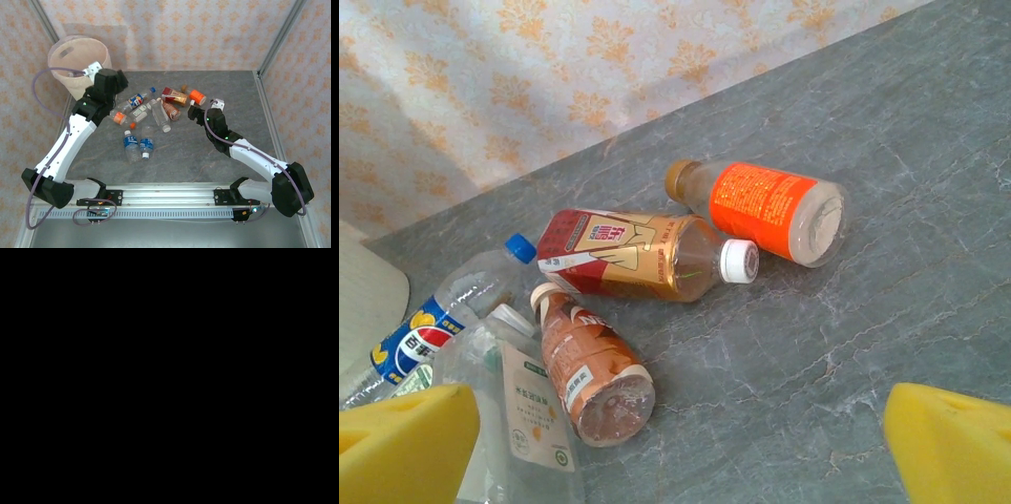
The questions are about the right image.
do i go right to grab the plastic bottles near (655, 264)? (Y/N)
N.
In the direction the fingers point, how far is the plastic bottles near (655, 264) ahead of the jaws? A rough figure will do.
7 inches ahead.
